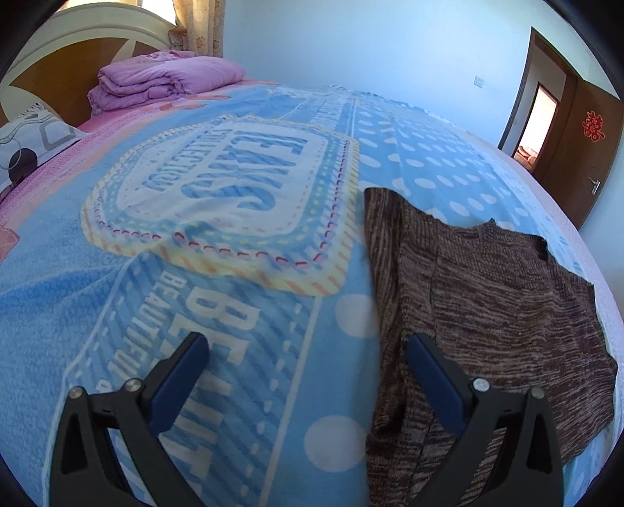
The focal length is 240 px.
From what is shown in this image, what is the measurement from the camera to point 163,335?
105 millimetres

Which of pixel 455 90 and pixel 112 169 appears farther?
pixel 455 90

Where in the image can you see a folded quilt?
[168,80]

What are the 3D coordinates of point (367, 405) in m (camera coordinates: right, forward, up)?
(0.030, 0.097, -0.067)

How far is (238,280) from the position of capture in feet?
0.44

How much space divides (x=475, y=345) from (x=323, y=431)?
0.358ft

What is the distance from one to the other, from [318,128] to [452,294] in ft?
1.04

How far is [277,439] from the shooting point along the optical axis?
8.3cm

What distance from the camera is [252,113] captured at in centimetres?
36.8

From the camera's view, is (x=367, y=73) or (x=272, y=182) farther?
(x=367, y=73)

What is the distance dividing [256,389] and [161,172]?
0.779ft

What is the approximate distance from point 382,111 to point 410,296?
0.66 metres

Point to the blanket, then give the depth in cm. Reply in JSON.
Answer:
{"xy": [195, 273], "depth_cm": 13.4}

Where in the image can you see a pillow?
(27,137)

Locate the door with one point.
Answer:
(581,144)

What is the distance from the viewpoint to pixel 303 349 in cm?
11.3

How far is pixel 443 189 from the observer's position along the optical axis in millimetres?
274

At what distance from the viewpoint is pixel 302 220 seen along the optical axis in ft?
0.59

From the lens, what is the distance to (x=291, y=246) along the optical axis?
0.16 m

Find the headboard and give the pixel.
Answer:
[59, 62]

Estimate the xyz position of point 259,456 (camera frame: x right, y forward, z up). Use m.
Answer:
(-0.019, 0.077, -0.082)

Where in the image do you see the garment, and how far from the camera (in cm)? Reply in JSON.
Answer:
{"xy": [488, 312], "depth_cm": 13.8}

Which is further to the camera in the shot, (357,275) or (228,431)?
(357,275)
